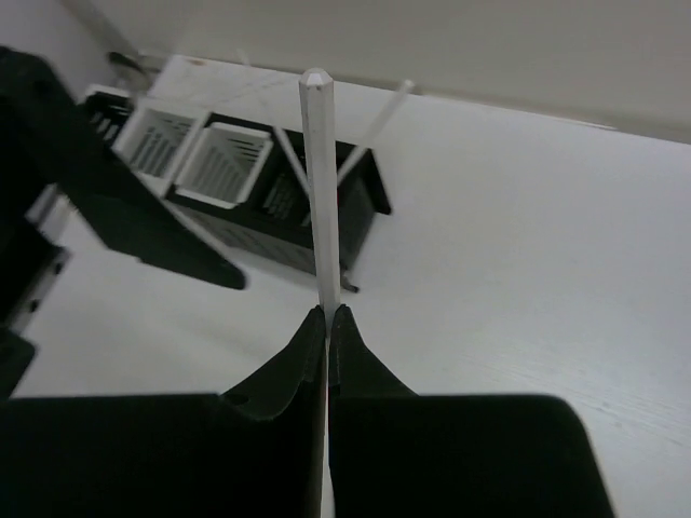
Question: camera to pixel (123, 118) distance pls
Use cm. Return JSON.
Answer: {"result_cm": 53.6}

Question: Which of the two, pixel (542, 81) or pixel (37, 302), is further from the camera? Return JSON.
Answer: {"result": "pixel (542, 81)"}

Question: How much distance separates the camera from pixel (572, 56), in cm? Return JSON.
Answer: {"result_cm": 42.0}

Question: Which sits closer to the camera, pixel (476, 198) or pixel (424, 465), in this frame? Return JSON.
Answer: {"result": "pixel (424, 465)"}

